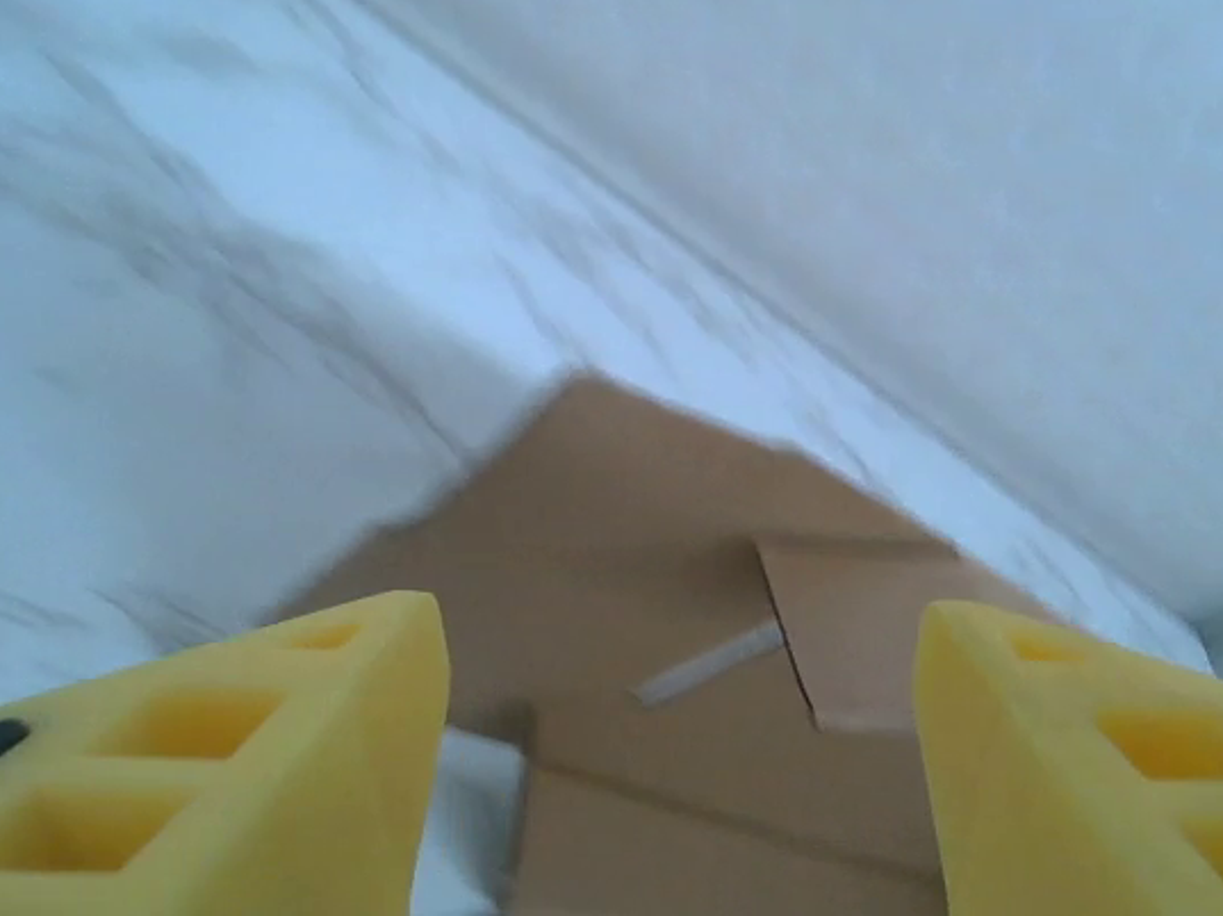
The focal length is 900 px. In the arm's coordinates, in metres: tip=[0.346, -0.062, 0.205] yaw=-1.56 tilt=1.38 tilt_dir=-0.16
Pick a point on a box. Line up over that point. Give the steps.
Box: pixel (682, 609)
Where the gripper would land: below the picture
Offset right in the picture ≈ 0.070 m
Offset up in the picture ≈ 0.066 m
Picture right, in the arm's axes = (cos(yaw), sin(yaw)) = (cos(-1.56), sin(-1.56)) = (0.011, -1.000)
Picture up, in the arm's axes = (-sin(yaw), cos(yaw)) = (1.000, 0.011)
Move = offset right · picture right + offset up · picture up = 0.070 · (0.011, -1.000) + 0.066 · (1.000, 0.011) = (0.067, -0.069) m
Goal = tip + move = (0.346, -0.062) + (0.067, -0.069) = (0.413, -0.131) m
Distance to move = √(0.067² + (-0.069)²) = 0.096 m
Lined up already (within 0.02 m)? 0.096 ≥ 0.02, so no
